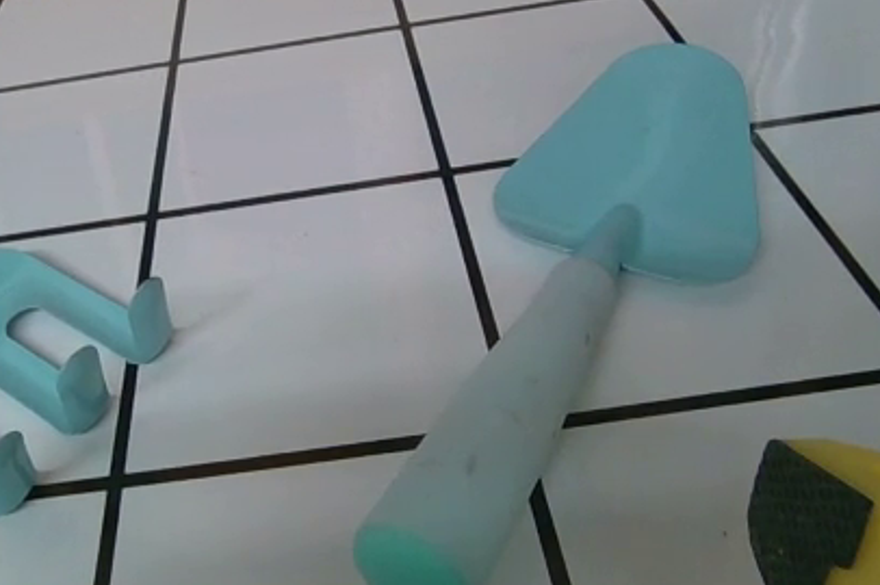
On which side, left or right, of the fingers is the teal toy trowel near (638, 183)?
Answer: Looks like right.
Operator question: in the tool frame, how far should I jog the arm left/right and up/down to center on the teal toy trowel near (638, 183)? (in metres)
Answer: Go 0.091 m right and 0.041 m down.
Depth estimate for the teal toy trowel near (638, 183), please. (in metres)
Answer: Somewhere near 0.250 m.
